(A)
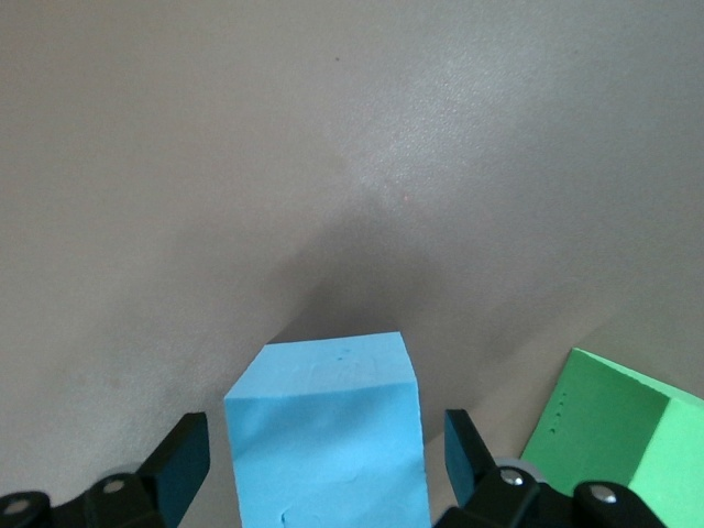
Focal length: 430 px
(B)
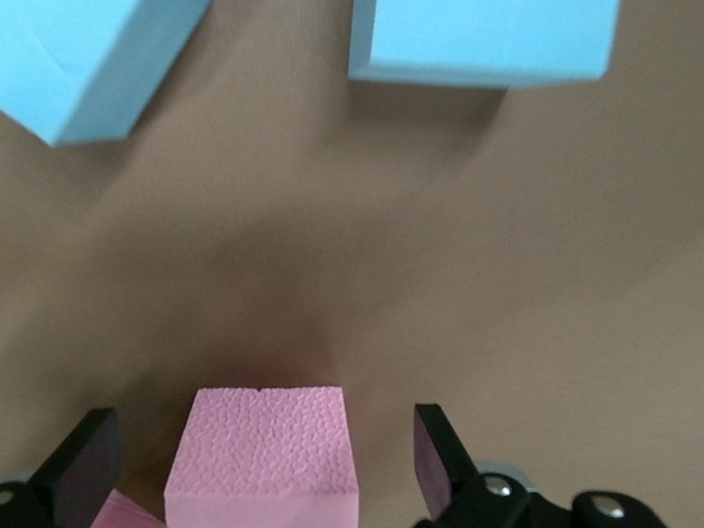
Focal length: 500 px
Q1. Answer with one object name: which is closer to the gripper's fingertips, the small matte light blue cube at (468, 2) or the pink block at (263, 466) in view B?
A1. pink block

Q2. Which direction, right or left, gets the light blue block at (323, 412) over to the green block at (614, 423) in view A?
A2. right

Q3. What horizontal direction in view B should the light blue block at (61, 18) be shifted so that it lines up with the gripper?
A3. right

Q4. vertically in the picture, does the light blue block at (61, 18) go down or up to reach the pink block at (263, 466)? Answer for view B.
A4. down

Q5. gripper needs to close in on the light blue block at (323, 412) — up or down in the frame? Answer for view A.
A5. up

